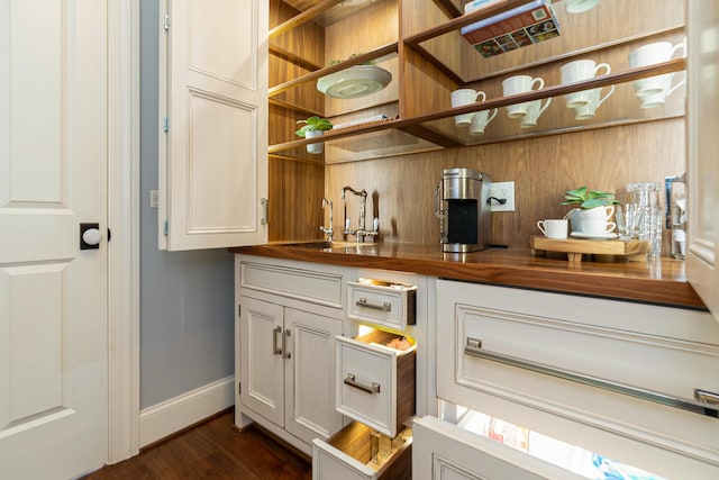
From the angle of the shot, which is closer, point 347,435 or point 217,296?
point 347,435

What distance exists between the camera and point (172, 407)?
165 cm

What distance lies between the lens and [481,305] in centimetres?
89

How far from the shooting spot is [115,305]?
1481 millimetres

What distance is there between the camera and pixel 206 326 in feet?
5.92

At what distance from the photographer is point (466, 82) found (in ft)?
5.16

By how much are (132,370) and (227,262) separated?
0.66m

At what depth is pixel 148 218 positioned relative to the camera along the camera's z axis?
1.58 metres

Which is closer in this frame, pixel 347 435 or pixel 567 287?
pixel 567 287

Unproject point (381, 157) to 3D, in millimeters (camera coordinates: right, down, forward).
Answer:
(121, -452, 1856)

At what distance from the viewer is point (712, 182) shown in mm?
457

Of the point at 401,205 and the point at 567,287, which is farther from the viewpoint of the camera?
the point at 401,205

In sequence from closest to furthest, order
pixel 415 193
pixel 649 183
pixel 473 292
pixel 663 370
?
pixel 663 370, pixel 473 292, pixel 649 183, pixel 415 193

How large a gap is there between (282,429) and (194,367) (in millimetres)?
622

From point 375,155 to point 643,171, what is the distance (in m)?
1.15

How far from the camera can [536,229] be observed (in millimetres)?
1394

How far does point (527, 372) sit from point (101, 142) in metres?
1.79

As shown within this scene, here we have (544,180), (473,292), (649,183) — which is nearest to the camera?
(473,292)

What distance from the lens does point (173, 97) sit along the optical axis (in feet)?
4.17

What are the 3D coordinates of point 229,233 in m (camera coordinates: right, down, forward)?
(-0.57, -0.03, 1.48)

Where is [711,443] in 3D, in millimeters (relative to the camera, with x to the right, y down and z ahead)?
(663, 383, 634)

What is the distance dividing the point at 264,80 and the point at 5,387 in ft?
5.26

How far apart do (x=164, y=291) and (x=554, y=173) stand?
1833 mm
